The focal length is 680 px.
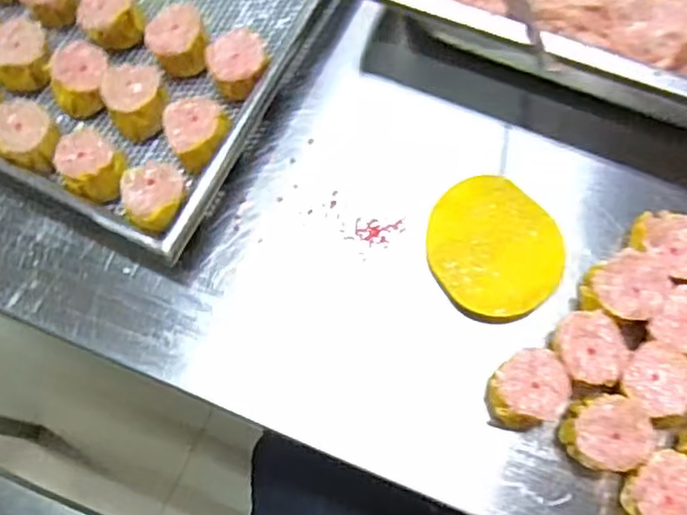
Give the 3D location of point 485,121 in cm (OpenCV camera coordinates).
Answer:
(9.0, -8.6, 43.1)

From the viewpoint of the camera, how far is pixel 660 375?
1.126 feet

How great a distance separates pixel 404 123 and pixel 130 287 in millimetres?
197

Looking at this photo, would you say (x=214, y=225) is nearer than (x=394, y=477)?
No

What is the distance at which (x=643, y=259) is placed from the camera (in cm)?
36.2

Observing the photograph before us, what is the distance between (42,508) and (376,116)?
0.409 m

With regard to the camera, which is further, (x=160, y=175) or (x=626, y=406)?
(x=160, y=175)

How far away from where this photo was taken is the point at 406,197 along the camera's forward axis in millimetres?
416

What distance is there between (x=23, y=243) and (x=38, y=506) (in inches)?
9.96

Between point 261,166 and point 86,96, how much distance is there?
11.4 centimetres

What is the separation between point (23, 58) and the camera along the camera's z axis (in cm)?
42.2

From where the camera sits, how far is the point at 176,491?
1167 millimetres

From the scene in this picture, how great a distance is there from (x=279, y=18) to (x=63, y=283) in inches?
8.50

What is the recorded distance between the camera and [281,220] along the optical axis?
0.413 metres

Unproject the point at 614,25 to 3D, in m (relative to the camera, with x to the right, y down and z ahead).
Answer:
(0.152, -0.130, 0.384)

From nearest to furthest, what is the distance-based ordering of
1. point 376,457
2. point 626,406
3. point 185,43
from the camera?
1. point 626,406
2. point 376,457
3. point 185,43

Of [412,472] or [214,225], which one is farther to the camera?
[214,225]

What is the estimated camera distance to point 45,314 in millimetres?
402

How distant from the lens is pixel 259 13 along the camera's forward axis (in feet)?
1.469

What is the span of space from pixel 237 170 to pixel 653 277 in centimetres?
24.7

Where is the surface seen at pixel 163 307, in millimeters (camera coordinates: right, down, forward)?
(-105, 29, 398)

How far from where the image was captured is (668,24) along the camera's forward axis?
384 millimetres

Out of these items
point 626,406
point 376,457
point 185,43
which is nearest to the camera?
point 626,406
